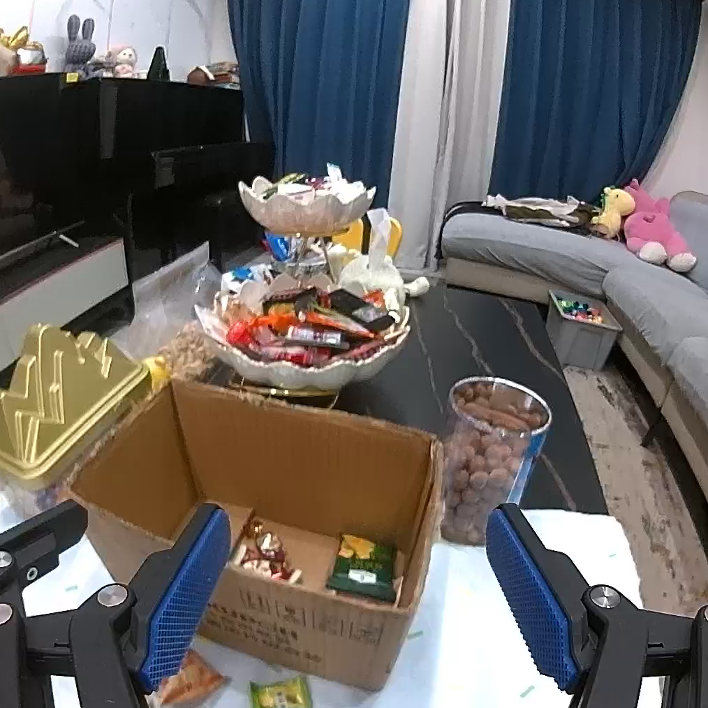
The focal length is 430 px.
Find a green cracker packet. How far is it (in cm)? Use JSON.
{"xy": [365, 563], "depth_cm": 32.6}
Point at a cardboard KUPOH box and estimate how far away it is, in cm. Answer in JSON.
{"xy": [318, 475], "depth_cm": 35.9}
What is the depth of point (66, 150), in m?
1.324
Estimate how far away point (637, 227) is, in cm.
182.7
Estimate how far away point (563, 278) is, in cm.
168.6
